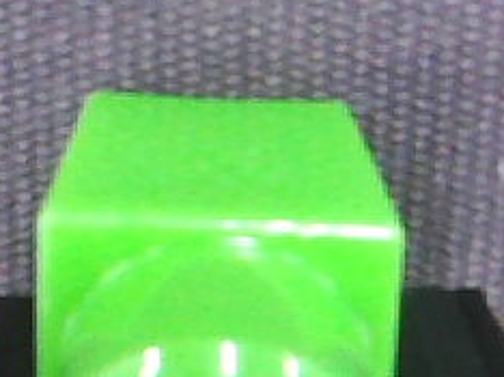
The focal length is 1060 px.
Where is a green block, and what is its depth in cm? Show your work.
Location: (220, 238)
Edge pixels: (38, 356), (393, 365)
Size in pixels = √((393 - 38)² + (365 - 356)²) = 355 px
True size ≈ 2.9 cm
Depth = focal length × true size / size in pixels = 1060 × 2.9 / 355 = 8.7 cm
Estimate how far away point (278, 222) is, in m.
0.09
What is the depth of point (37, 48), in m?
0.12
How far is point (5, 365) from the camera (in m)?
0.09
